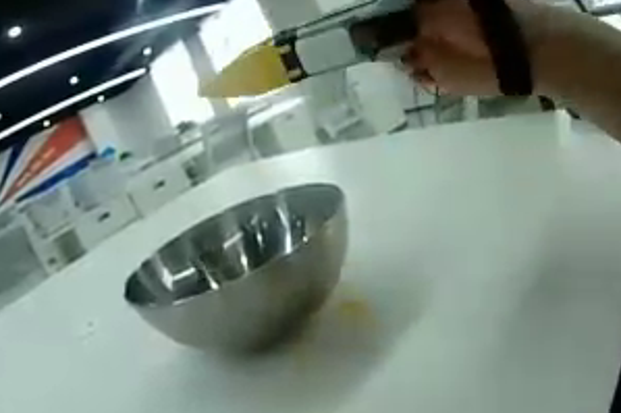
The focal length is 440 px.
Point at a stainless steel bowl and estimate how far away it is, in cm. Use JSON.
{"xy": [227, 287], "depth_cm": 28.1}
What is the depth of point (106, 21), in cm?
436.3
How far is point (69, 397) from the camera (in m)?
0.413
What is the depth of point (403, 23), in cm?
20.6
